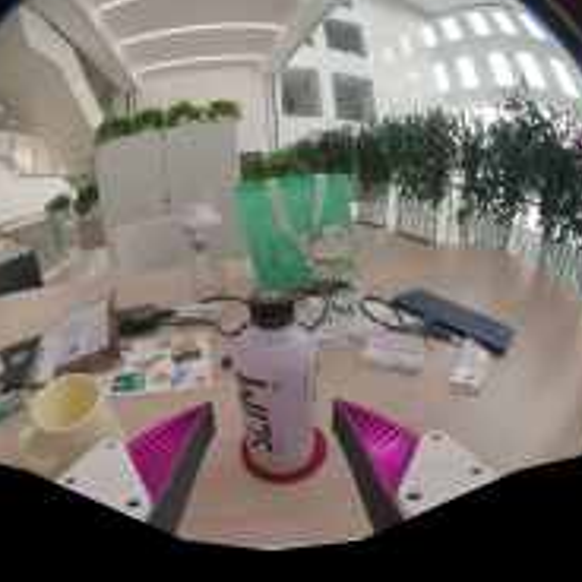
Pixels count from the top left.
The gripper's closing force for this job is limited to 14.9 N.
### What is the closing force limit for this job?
14.9 N

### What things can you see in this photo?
There are two bottles, a mug, a green bag, a keyboard, a coaster, a sticker sheet, cables and some small packets on a table, with plants behind it.

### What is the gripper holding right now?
Nothing

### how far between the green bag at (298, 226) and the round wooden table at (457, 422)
47.8 cm

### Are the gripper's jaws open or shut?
The jaws are open.

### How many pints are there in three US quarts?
There are six pints in three US quarts.

